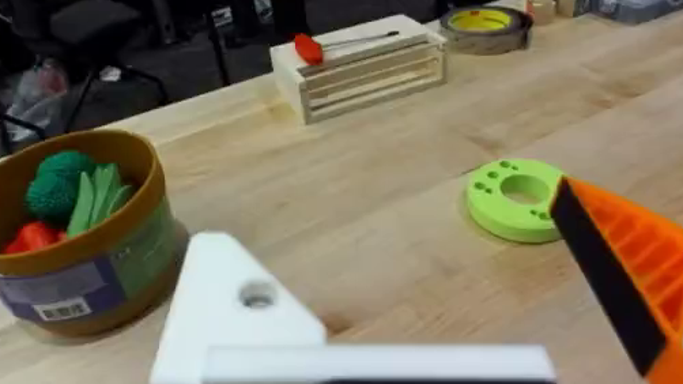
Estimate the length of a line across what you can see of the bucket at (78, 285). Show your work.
Actual span ~ 15.5 cm
Opposite edges: (29, 147), (110, 329)
Span in the image = sqrt((110 - 29)**2 + (329 - 147)**2) = 199 px
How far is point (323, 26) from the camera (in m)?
3.03
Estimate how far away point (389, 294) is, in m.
0.36
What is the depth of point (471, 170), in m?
0.46
